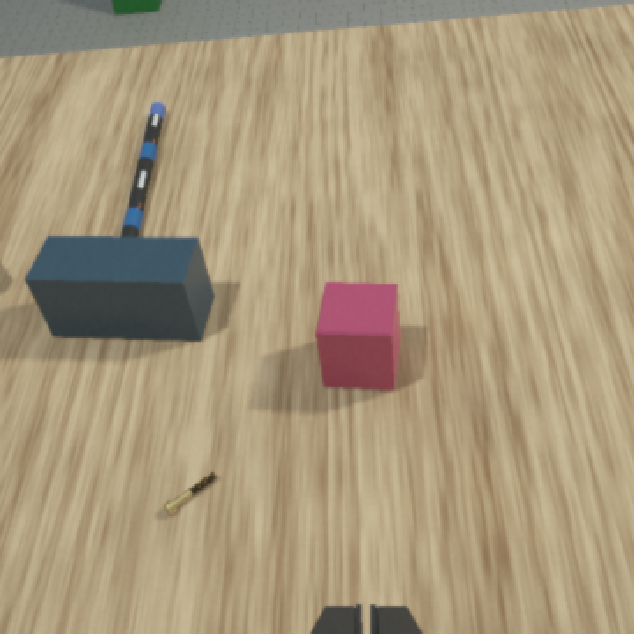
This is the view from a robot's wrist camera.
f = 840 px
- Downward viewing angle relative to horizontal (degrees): 46
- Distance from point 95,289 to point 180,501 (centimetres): 9.5
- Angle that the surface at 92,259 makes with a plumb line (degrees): 90
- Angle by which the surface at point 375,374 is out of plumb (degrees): 0
